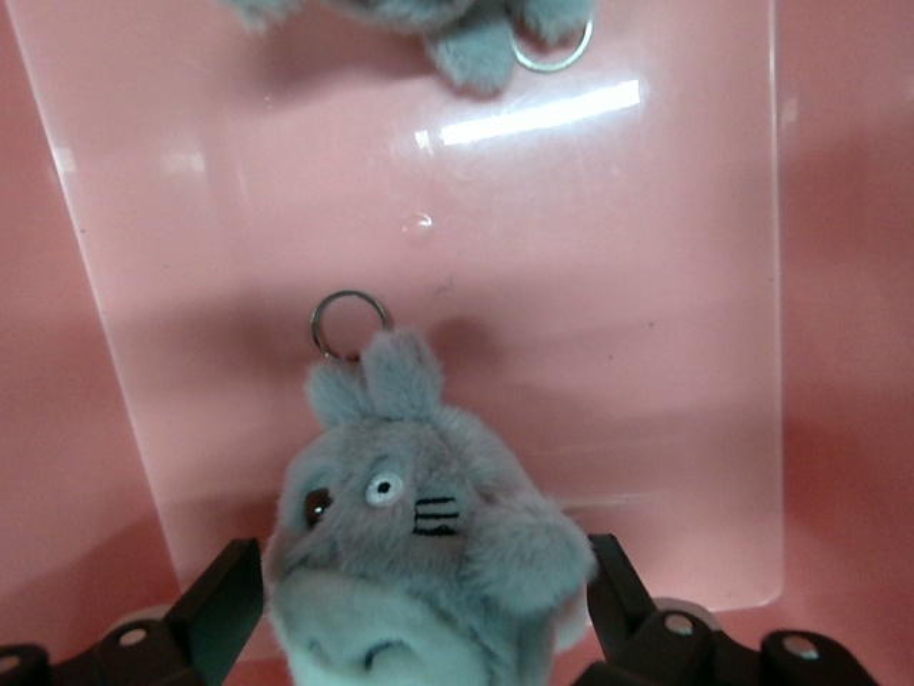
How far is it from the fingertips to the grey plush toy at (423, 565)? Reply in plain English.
My estimate: 1.6 inches.
